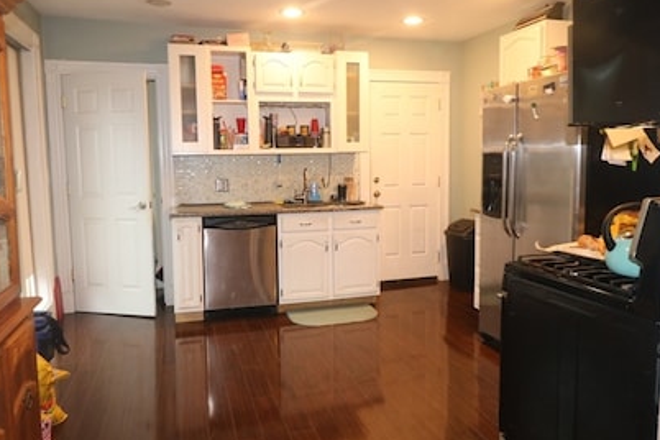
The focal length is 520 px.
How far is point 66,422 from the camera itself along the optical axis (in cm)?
262

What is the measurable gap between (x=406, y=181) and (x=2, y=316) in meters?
4.15

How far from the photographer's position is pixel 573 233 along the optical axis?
295cm

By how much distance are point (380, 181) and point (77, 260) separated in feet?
9.66

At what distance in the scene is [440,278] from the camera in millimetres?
5623

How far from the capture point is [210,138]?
174 inches

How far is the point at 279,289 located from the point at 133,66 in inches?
90.8

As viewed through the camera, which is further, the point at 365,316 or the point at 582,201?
the point at 365,316

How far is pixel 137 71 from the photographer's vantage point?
436cm

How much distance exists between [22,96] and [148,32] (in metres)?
1.18

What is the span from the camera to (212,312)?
4388 mm

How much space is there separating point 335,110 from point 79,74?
87.0 inches

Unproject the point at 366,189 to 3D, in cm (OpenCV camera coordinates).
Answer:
(37, -31, 526)

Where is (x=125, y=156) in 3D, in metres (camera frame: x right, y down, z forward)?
(-1.73, -0.53, 4.38)

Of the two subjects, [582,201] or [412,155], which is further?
[412,155]

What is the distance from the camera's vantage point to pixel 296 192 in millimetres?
5043

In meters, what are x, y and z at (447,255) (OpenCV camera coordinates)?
(1.22, 0.37, 5.44)

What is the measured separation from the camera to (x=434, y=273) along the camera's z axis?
222 inches

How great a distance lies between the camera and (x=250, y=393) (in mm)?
2969

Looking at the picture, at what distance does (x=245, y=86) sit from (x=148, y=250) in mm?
1641

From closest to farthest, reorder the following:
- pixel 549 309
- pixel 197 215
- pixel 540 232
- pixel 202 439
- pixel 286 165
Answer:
pixel 549 309, pixel 202 439, pixel 540 232, pixel 197 215, pixel 286 165

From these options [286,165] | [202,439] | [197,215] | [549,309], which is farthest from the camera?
[286,165]

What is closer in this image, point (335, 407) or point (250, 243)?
point (335, 407)
